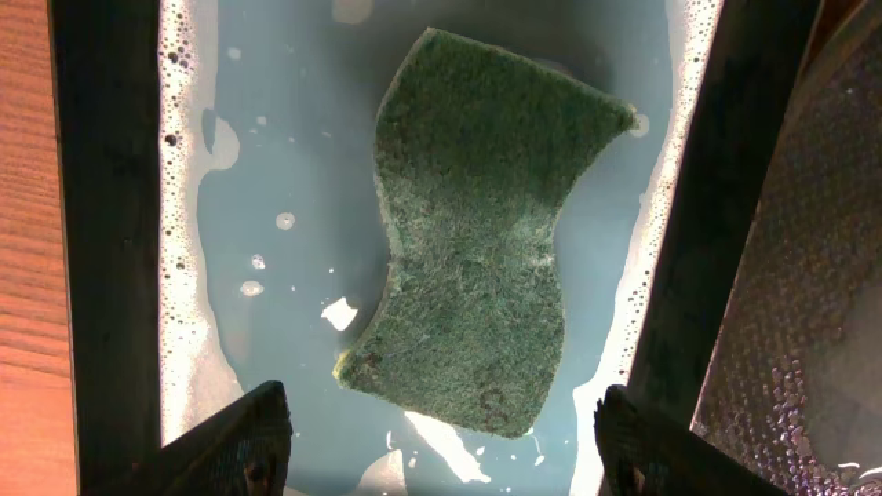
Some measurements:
**Using the camera on my hand, how far up or down is the sponge at (x=476, y=236) from where I point in mm?**
Go 16 millimeters up.

**Are the gripper fingertips closer than 40 millimeters to the basin at (x=104, y=248)? Answer yes or no.**
No.

**how far forward must the claw go to be level with the sponge at (x=476, y=236)
(in mm)**
Looks like 53 millimeters.

**Measure the sideways offset of the sponge at (x=476, y=236) from the jaws. (in mm)**
10 millimeters to the right, more or less.

